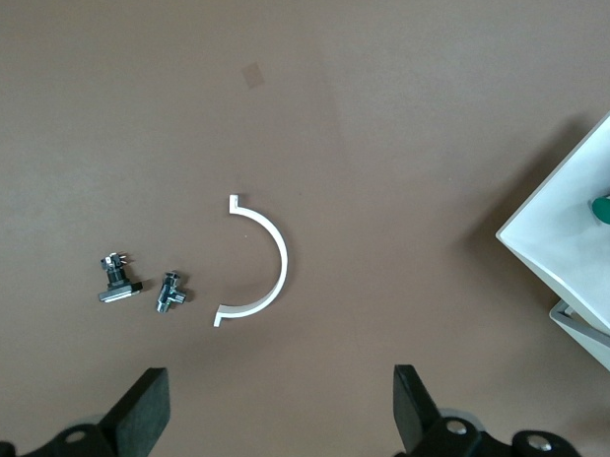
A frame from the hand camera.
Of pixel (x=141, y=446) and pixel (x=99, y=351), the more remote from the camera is pixel (x=99, y=351).
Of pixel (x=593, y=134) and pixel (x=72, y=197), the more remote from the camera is pixel (x=72, y=197).
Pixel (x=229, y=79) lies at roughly 529 millimeters from the camera.
